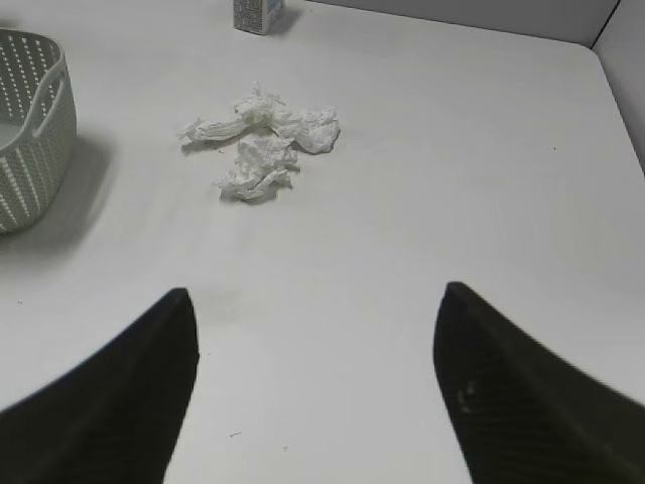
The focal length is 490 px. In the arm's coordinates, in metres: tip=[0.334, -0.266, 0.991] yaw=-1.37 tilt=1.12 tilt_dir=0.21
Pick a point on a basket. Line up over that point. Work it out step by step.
Basket: at (36, 100)
Spot straight below the gripper: below the image
Offset right in the image ≈ -0.186 m
Offset up in the image ≈ 0.221 m
Image right, in the arm's axes = (cos(yaw), sin(yaw)) = (cos(-1.37), sin(-1.37)) = (0.199, -0.980)
Image up, in the arm's axes = (-sin(yaw), cos(yaw)) = (0.980, 0.199)
Move = offset right × image right + offset up × image up = -0.186 × (0.199, -0.980) + 0.221 × (0.980, 0.199) = (0.180, 0.226) m
Goal = tip + move = (0.334, -0.266) + (0.180, 0.226) = (0.514, -0.040) m
Length of the move = √(0.180² + 0.226²) = 0.289 m
Lined up before the move (within 0.02 m)? 0.289 ≥ 0.02, so no
